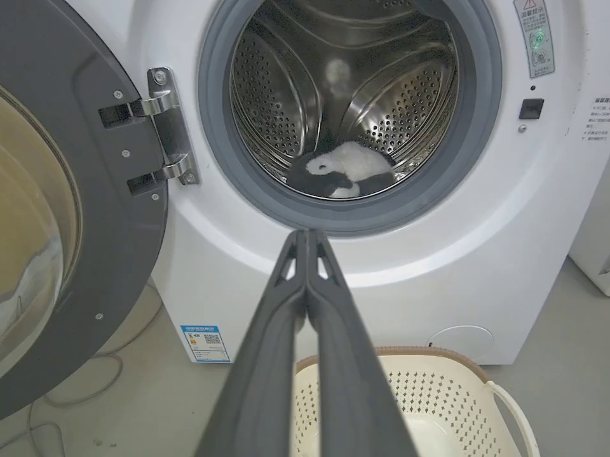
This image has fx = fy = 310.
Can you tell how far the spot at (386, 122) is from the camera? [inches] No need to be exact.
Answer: The spot at (386, 122) sits about 29 in away.
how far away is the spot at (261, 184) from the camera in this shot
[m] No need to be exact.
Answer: Maybe 0.43 m.
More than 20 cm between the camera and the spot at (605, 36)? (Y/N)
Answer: Y
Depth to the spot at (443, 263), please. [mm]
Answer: I'd say 436 mm.
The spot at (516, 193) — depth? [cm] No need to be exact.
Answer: I'd say 38 cm.
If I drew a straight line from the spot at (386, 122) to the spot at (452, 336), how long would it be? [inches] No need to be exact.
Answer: About 19 in, straight-line.
